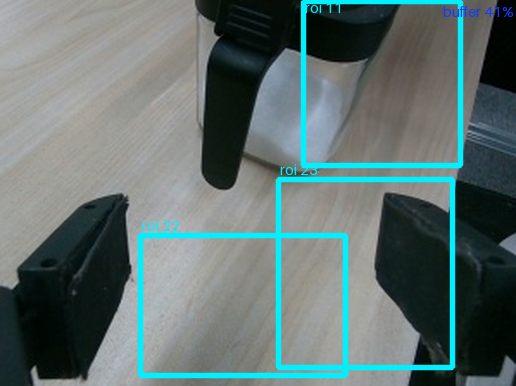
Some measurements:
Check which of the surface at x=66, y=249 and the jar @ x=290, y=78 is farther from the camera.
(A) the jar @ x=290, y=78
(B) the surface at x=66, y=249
(A)
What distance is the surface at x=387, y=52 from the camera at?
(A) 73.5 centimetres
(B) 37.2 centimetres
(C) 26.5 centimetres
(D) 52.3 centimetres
(C)
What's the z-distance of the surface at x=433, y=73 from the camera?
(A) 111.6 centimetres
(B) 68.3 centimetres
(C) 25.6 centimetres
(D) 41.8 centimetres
(C)
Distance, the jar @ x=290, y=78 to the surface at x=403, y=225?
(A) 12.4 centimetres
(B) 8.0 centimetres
(B)
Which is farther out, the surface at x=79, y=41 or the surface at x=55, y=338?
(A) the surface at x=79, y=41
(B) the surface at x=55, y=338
(A)
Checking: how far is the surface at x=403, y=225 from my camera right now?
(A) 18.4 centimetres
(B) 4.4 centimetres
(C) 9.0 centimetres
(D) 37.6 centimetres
(C)
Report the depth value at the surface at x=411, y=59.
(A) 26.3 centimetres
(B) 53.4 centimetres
(A)
